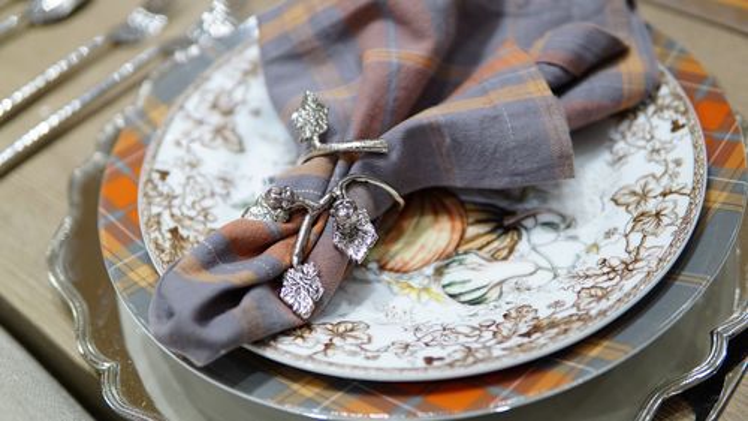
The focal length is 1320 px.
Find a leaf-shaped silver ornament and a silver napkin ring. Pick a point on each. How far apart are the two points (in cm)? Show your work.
Leaf-shaped silver ornament: pixel (352, 229), depth ≈ 51.5 cm
Silver napkin ring: pixel (343, 234), depth ≈ 51.5 cm
Offset in the image plane ≈ 0.4 cm
Depth offset = 51.5 - 51.5 = 0.0 cm
Total distance = sqrt(offset in the image plane^2 + depth offset^2) = sqrt(0.4^2 + 0.0^2) = 0.4 cm
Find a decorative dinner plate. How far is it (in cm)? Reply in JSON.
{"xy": [445, 235], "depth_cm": 55.6}
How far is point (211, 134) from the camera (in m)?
0.612
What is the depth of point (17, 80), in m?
0.703
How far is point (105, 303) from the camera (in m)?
0.554
